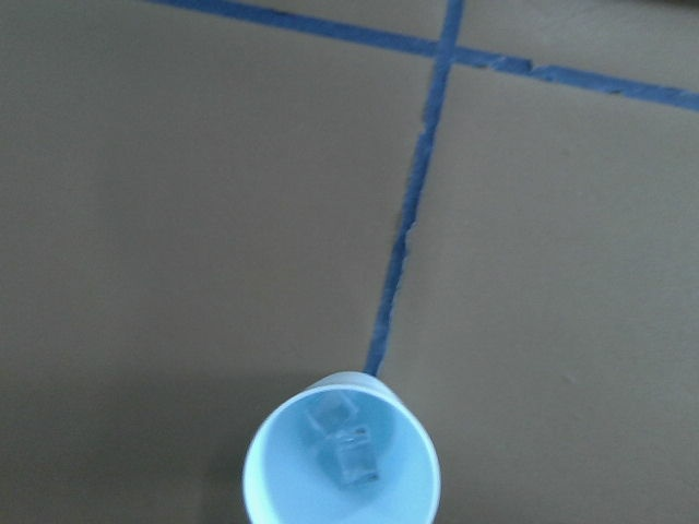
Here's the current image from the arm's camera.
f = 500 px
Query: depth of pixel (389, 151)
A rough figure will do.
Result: About 11 in.
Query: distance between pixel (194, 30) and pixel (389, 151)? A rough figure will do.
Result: About 5 in.
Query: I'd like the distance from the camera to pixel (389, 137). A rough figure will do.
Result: About 11 in.
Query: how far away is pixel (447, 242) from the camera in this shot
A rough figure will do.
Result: About 11 in.
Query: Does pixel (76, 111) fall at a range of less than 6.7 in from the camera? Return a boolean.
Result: False
